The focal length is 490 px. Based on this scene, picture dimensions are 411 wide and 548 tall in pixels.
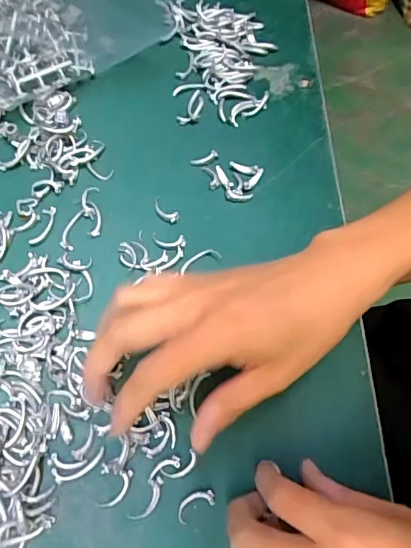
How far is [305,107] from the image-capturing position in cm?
40.0

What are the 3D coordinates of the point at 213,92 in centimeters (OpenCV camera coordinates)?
(0.6, -14.0, 40.0)

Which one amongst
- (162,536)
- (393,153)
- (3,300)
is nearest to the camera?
(162,536)

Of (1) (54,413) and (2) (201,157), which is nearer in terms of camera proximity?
(1) (54,413)

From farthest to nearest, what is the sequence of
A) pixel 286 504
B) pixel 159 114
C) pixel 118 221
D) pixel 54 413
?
pixel 159 114
pixel 118 221
pixel 54 413
pixel 286 504

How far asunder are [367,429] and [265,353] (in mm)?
102

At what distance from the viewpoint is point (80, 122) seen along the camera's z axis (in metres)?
0.376

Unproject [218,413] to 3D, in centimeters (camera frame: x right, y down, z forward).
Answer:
(0.6, 6.9, 23.7)

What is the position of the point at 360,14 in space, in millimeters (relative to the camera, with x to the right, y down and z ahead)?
(502, -835, 1695)

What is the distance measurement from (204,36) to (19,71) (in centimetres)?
15.1

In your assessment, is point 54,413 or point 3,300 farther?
point 3,300

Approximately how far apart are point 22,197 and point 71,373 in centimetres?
13.5

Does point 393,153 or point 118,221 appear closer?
point 118,221

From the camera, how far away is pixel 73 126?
363 millimetres

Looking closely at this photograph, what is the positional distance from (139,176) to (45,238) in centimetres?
8.0

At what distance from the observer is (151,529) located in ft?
0.808

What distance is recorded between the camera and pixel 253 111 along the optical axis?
0.392m

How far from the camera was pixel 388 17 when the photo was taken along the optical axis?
1674 millimetres

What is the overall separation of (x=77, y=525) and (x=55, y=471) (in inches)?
1.21

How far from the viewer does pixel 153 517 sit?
249 mm

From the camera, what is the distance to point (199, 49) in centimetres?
41.9

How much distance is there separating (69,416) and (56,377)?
0.081ft

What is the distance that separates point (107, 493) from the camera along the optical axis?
0.256m
